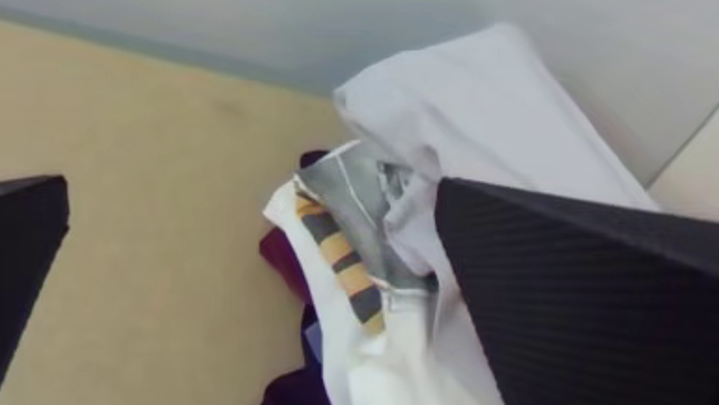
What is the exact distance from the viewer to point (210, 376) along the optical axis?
433mm

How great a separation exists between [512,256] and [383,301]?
0.25m

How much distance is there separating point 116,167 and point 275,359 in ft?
0.66

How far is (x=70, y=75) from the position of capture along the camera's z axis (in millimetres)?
525

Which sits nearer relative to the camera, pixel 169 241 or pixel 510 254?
pixel 510 254

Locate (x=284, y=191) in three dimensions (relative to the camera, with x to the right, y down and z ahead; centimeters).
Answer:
(-4.8, -0.7, 41.4)

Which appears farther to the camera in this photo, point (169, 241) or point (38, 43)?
point (38, 43)

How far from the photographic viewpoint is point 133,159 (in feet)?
1.65

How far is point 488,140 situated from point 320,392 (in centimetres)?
20.5

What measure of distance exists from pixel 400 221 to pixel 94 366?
0.23 meters

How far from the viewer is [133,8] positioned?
0.58 meters

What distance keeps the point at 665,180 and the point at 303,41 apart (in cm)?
56.9

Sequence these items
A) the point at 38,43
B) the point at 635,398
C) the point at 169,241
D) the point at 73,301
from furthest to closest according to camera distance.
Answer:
1. the point at 38,43
2. the point at 169,241
3. the point at 73,301
4. the point at 635,398

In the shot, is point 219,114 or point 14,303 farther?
point 219,114

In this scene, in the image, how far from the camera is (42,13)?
1.908 feet

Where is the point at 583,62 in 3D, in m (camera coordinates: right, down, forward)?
(0.249, -0.140, 0.664)

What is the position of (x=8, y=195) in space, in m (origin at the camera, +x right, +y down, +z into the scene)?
(-0.050, 0.001, 0.084)

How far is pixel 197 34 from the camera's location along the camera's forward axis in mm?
611

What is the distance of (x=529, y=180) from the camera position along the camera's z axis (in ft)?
1.12

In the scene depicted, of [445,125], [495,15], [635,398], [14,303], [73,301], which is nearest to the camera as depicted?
[635,398]

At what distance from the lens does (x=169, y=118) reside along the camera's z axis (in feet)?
1.76

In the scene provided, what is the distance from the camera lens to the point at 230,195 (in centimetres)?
51.6

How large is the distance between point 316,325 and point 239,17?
0.32 metres
